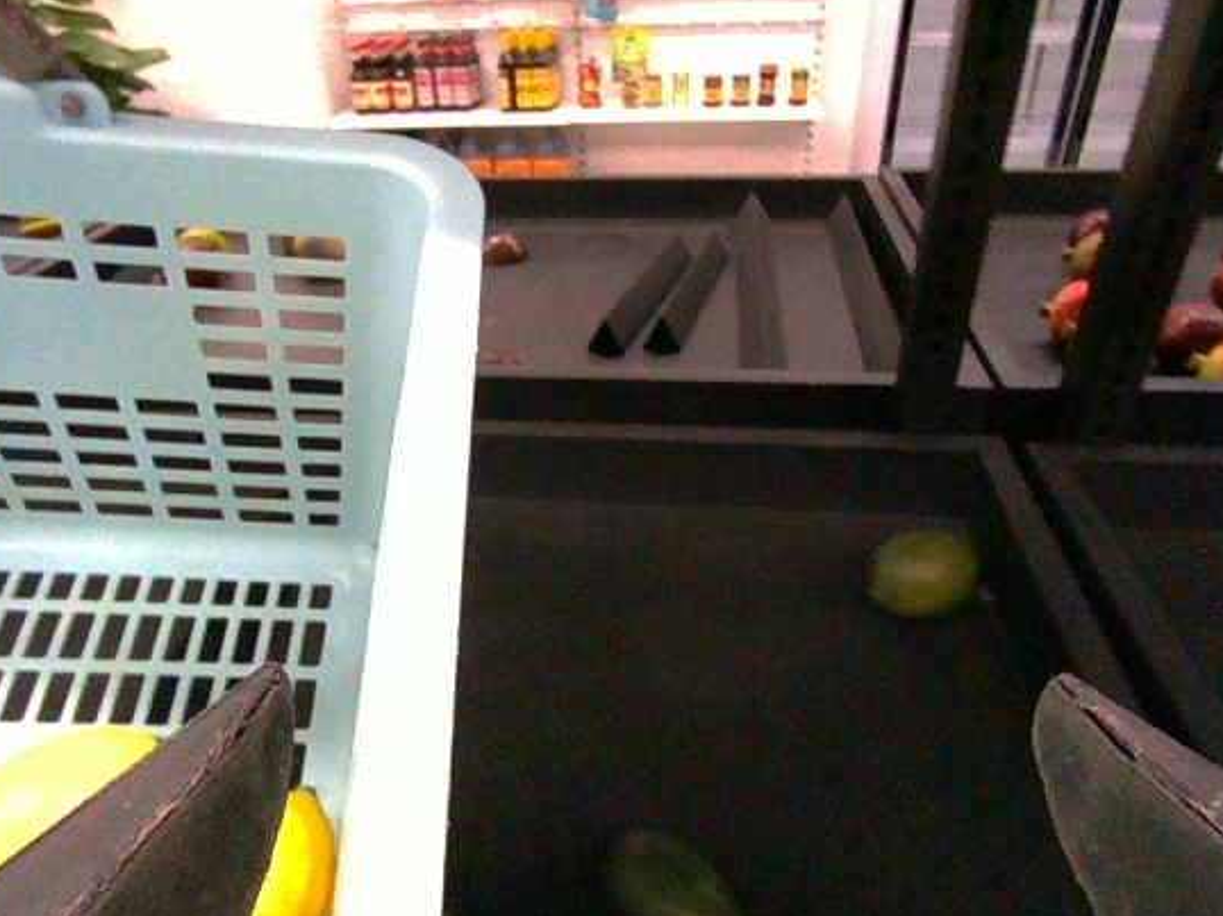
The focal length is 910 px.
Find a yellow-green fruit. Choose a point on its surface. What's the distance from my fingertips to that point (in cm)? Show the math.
Where the fingertips would meet: pixel (660, 705), depth ≈ 10.0 cm
Yellow-green fruit: pixel (926, 573), depth ≈ 69.2 cm
Forward = object depth - fingertip depth = 69.2 - 10.0 = 59.2 cm
Right of the fingertips ≈ 25.0 cm
Down from the fingertips ≈ 3.3 cm
Total distance = √(forward² + right² + down²) = √(59.2² + 25.0² + 3.3²) = 64.3 cm
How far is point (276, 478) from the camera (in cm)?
36.6
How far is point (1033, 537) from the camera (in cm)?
69.0
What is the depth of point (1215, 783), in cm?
8.0
